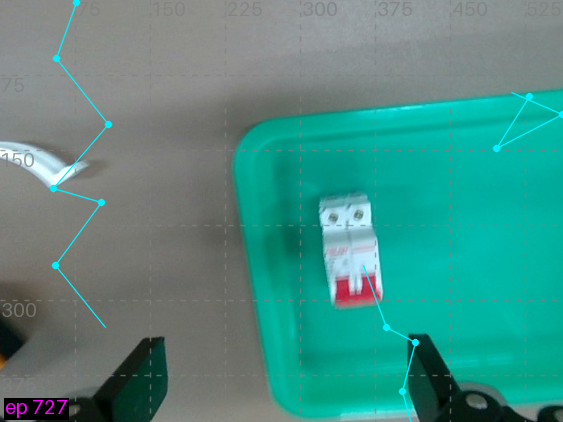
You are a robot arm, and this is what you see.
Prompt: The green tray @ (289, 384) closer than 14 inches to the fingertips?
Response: yes

